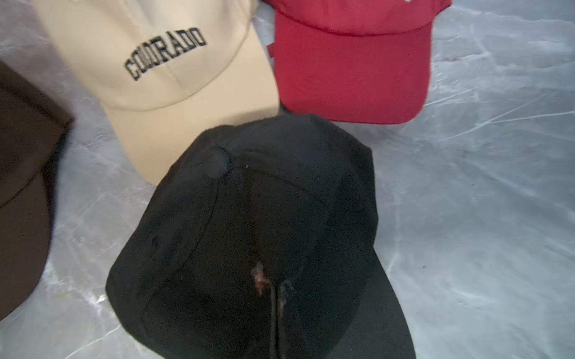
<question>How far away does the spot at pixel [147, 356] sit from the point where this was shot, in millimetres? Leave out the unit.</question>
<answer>182</answer>
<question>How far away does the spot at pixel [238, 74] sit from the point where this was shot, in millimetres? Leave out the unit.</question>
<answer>215</answer>
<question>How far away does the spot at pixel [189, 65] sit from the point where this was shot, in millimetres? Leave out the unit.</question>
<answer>180</answer>
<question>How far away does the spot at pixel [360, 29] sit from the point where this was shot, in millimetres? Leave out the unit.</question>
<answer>192</answer>
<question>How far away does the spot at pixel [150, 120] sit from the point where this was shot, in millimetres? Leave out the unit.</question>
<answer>201</answer>
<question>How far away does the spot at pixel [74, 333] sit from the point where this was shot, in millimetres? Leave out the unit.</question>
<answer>188</answer>
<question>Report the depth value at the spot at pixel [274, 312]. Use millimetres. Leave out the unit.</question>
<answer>75</answer>
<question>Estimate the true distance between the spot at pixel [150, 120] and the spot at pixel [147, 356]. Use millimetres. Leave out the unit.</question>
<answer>203</answer>
